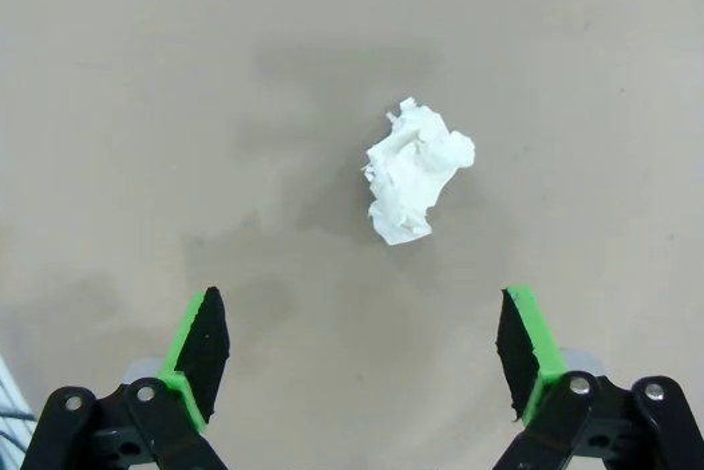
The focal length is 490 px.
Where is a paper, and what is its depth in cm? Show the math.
Position in the image: (418, 158)
Endpoints: (375, 229), (442, 120)
Size in pixels = sqrt((442 - 375)^2 + (229 - 120)^2) = 128 px
Actual size: about 5.8 cm
Distance from the camera = focal length * actual size / size in pixels = 490 * 5.8 / 128 = 22.2 cm
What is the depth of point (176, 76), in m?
0.213
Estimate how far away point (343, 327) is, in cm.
22.7
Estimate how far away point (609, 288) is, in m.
0.237
